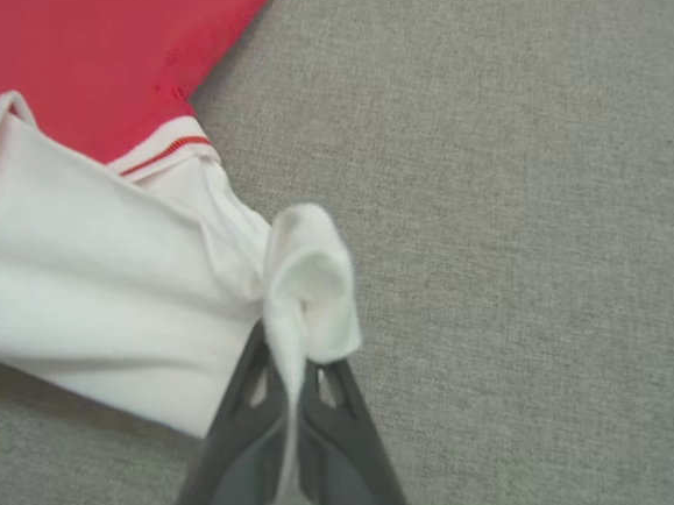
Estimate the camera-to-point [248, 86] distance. approx. 22.4 cm
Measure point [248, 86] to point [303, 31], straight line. approx. 4.2 cm
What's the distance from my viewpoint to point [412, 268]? approx. 18.7 cm
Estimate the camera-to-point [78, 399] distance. approx. 15.4 cm
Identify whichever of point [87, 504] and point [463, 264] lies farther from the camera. point [463, 264]
